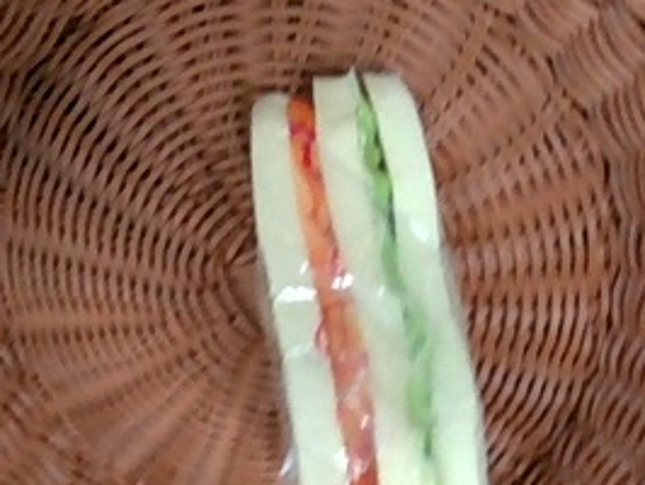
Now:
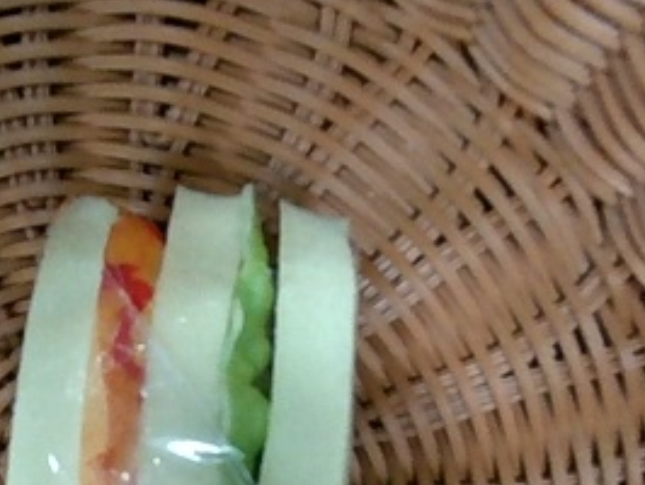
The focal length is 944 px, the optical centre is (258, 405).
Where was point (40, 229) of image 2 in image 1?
[224, 117]
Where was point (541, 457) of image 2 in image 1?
[533, 218]
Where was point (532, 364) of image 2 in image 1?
[520, 161]
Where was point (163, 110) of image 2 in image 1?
[292, 37]
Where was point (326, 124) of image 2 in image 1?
[386, 33]
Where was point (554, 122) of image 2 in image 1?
[516, 15]
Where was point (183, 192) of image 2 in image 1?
[318, 81]
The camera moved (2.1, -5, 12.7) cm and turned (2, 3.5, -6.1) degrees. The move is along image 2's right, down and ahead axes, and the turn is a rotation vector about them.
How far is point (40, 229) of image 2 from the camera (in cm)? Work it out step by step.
Same point in image 1: (224, 117)
Lens distortion: small
Without the rotation = (224, 117) rotated by (-2, -3.5, 6.1) degrees = (196, 147)
Shift in x = 196 - 40 = 156 px
Pixels from centre = 196 - 258 = -62 px
Depth = (focal length * move right - pixels from centre * move ahead) / shift = (944 * 2.1 - (-62) * 12.7) / 156 = (1982.4 - (-787.4)) / 156 = 2769.8 / 156 = 17.8 cm
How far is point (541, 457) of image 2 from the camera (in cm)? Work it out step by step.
Same point in image 1: (533, 218)
Lens distortion: small
Without the rotation = (533, 218) rotated by (-2, -3.5, 6.1) degrees = (486, 281)
Shift in y = 281 - 457 = -176 px
Pixels from centre = 281 - 405 = -124 px
Depth = (focal length * move down - pixels from centre * move ahead) / shift = (944 * (-5) - (-124) * 12.7) / (-176) = (-4720 - (-1574.8)) / (-176) = -3145.2 / (-176) = 17.9 cm
